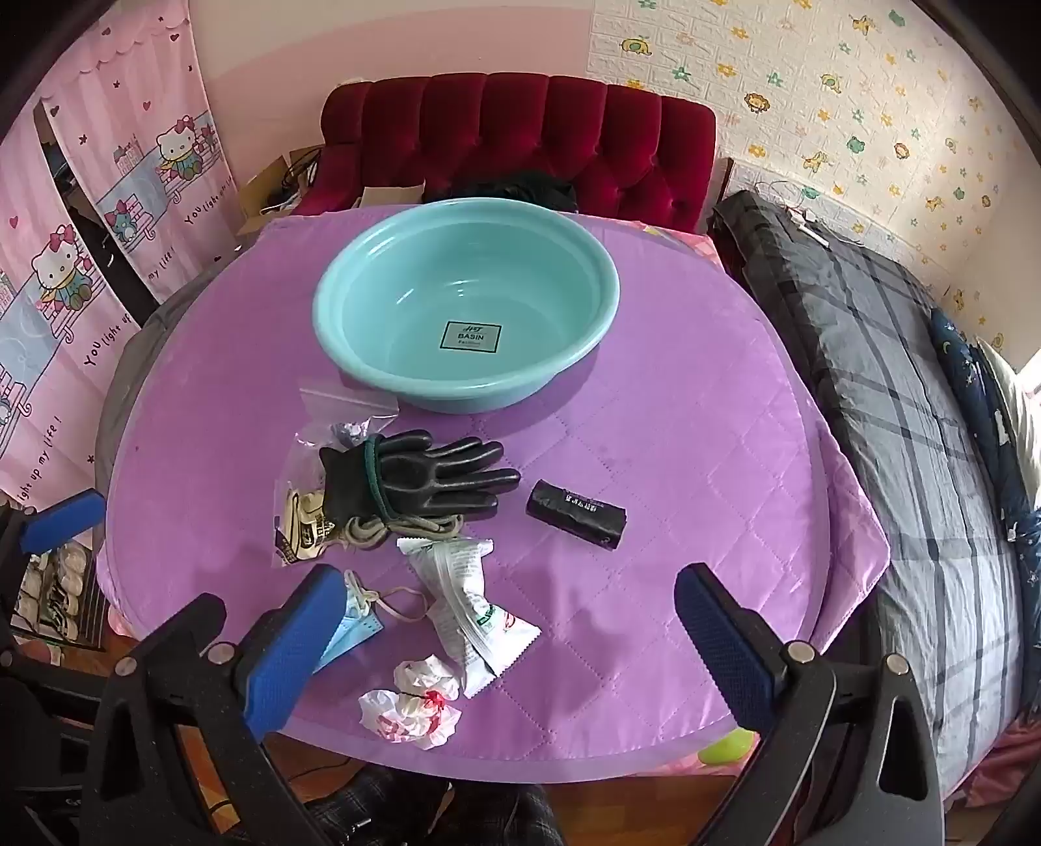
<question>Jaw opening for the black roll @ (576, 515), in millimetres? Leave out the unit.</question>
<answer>30</answer>
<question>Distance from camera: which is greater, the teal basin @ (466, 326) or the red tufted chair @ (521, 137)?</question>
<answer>red tufted chair</answer>
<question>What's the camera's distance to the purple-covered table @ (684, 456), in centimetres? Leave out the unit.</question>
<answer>34.0</answer>
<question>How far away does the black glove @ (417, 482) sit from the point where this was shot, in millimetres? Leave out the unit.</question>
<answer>274</answer>
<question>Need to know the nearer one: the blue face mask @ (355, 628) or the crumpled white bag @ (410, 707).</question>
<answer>crumpled white bag</answer>
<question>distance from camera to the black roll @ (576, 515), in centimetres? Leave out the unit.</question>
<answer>29.5</answer>
